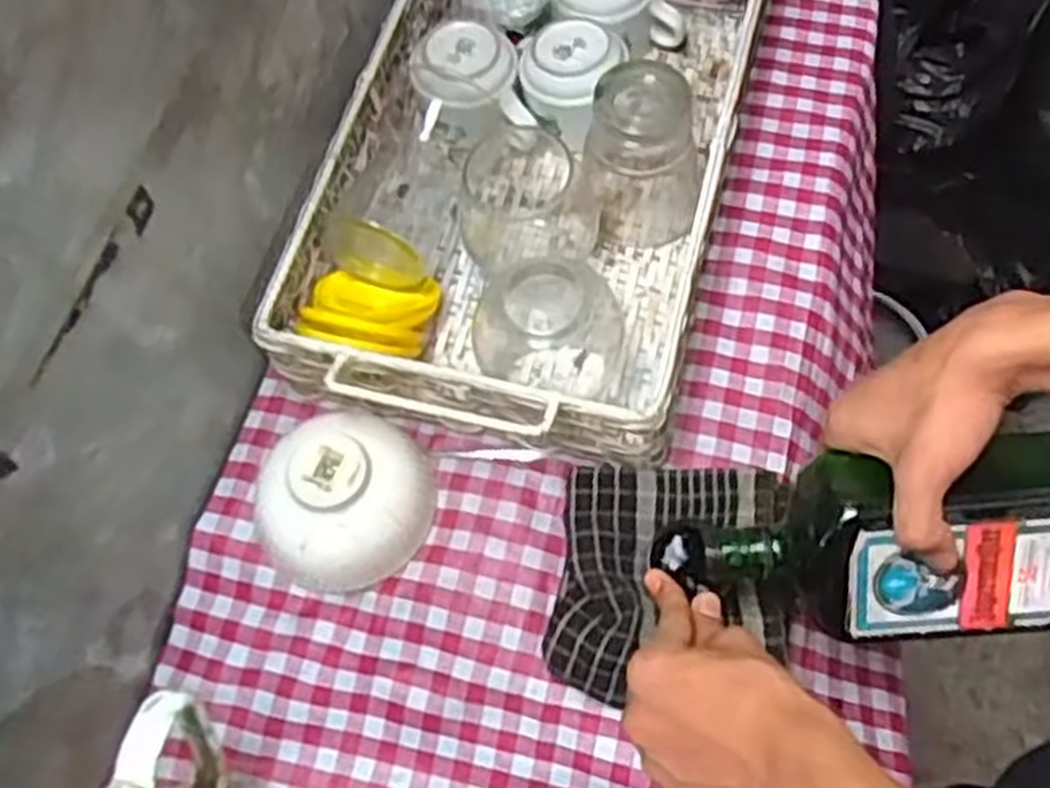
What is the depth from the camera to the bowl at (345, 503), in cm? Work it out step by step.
Opposite edges: (345, 411), (345, 596)
Actual size across the view: about 11.1 cm
Size in pixels = 596 - 411 = 185 px
Focal length: about 970 px
Depth = focal length * actual size / size in pixels = 970 * 11.1 / 185 = 58.2 cm
